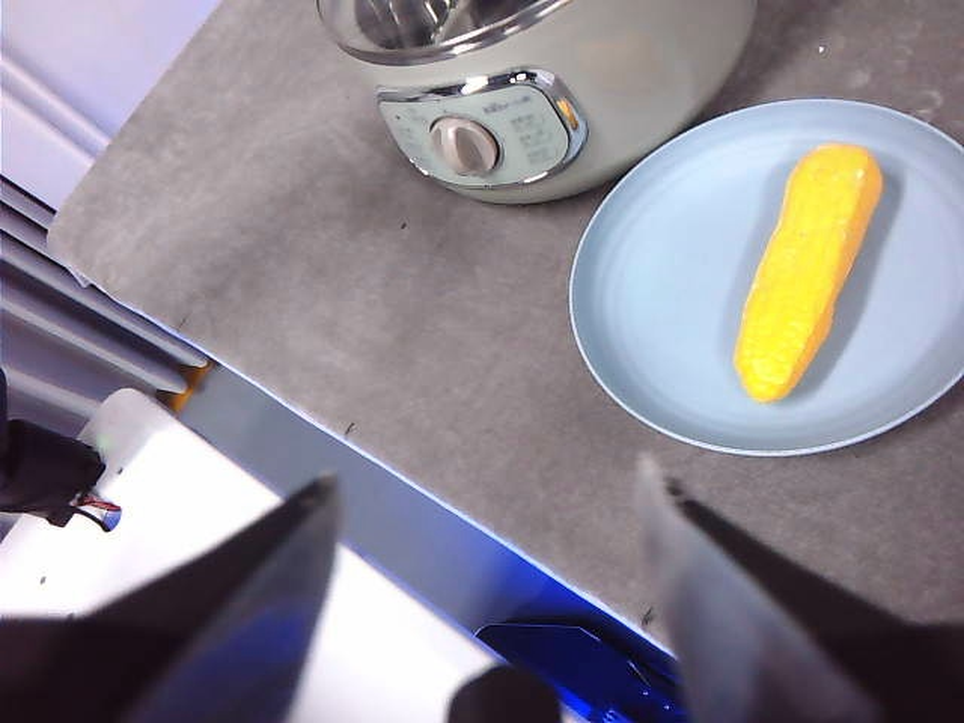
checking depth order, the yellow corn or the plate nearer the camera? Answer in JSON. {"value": "yellow corn"}
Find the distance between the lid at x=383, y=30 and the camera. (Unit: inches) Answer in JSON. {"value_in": 15.8}
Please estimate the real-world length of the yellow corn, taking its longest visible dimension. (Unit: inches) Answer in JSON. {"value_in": 5.1}
